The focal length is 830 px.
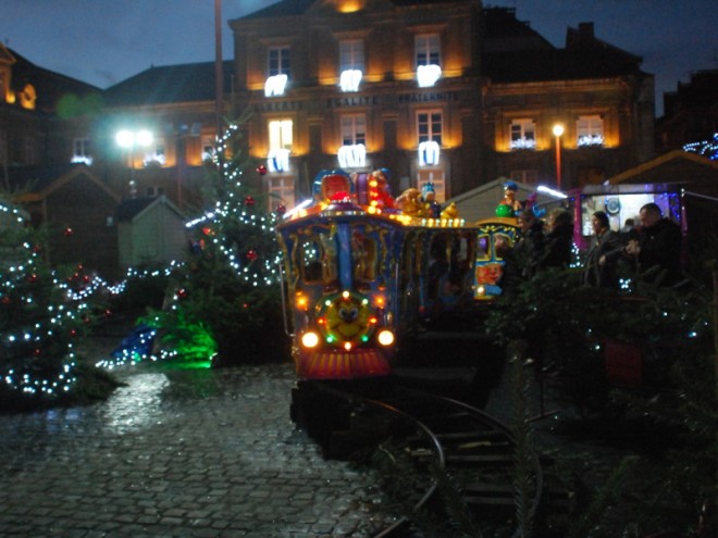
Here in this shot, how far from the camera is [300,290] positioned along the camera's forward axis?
10773 mm

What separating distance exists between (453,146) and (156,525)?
1507 inches

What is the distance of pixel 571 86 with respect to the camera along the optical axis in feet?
145

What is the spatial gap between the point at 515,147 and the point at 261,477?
126 feet

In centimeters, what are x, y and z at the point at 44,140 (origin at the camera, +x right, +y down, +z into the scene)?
(-2049, -835, 5397)

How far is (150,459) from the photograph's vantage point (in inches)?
344

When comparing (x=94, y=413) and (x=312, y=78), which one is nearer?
(x=94, y=413)

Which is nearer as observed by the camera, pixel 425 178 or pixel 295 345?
pixel 295 345

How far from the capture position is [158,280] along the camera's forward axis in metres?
28.7

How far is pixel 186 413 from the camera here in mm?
11195

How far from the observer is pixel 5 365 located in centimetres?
1164

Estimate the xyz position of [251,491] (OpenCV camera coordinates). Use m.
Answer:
(-0.97, 2.02, 7.50)

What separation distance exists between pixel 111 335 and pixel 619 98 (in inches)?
1235

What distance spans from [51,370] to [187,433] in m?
3.07

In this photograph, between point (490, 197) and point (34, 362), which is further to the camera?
point (490, 197)

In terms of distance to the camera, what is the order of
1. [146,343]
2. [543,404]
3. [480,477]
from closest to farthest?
[480,477] → [543,404] → [146,343]

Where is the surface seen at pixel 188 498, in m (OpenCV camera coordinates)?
(-1.50, 2.03, 7.32)

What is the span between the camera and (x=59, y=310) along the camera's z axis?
479 inches

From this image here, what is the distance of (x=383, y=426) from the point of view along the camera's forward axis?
29.8ft

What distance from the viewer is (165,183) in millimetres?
49188

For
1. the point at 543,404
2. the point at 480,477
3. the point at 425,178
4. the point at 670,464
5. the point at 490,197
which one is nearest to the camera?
the point at 670,464

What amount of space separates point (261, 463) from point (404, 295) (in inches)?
160

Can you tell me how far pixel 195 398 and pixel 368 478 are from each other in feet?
17.1
